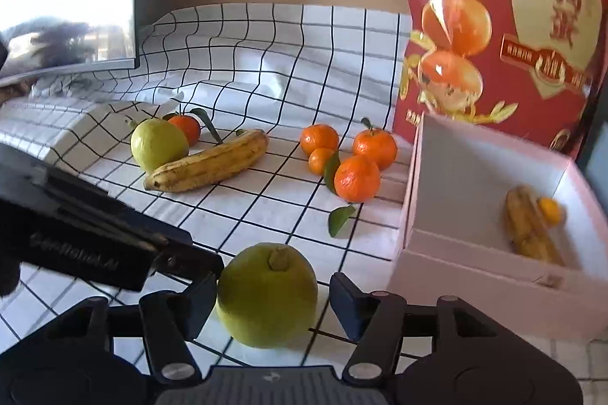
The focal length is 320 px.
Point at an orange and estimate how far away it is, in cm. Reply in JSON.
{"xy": [356, 178], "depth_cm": 26.9}
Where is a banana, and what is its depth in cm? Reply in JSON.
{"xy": [207, 167], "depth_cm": 29.8}
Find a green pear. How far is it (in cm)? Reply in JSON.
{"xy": [267, 301], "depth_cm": 13.0}
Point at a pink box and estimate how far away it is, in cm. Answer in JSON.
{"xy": [453, 242], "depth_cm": 15.6}
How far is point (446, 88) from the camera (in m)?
0.298
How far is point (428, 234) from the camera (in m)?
0.161
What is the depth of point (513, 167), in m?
0.274
